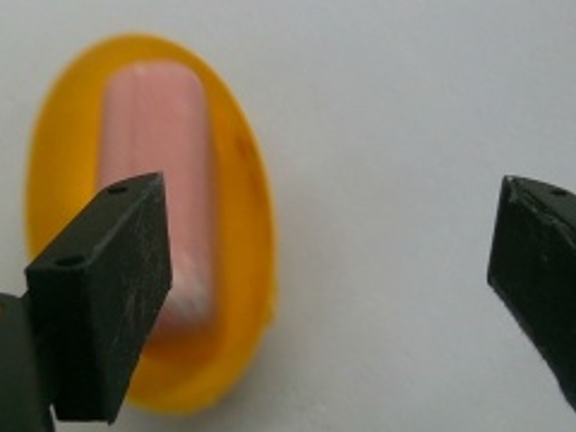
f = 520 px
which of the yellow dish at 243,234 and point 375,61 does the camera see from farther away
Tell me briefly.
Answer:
Point 375,61, I'd say.
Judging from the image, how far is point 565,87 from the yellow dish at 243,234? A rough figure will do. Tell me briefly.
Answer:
Best guess: 19 cm.
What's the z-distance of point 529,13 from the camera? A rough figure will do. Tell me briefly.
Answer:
Its depth is about 28 cm.
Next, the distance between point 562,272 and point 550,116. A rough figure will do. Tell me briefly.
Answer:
Straight line: 19 cm.
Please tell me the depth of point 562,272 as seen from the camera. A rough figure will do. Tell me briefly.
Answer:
It's about 8 cm away.
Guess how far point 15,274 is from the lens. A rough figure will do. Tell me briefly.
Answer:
20 cm.
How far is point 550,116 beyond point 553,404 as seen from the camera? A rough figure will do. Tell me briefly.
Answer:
About 6 cm further away.
